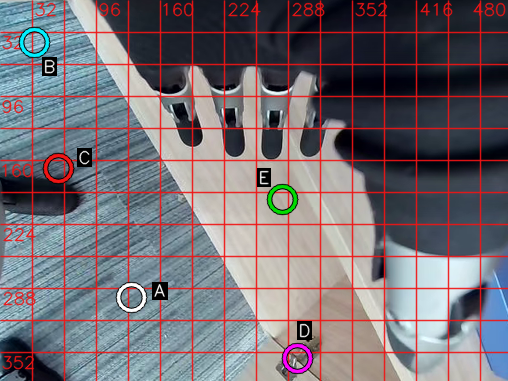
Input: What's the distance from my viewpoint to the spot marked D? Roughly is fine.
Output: 509 millimetres
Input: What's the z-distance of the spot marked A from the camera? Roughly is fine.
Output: 541 millimetres
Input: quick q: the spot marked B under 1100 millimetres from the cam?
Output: Yes
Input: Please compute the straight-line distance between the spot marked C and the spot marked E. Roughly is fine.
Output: 468 millimetres
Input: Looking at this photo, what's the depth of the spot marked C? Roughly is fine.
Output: 517 millimetres
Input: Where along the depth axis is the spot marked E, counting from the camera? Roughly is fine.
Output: 627 millimetres
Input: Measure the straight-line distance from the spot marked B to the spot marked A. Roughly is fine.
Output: 536 millimetres
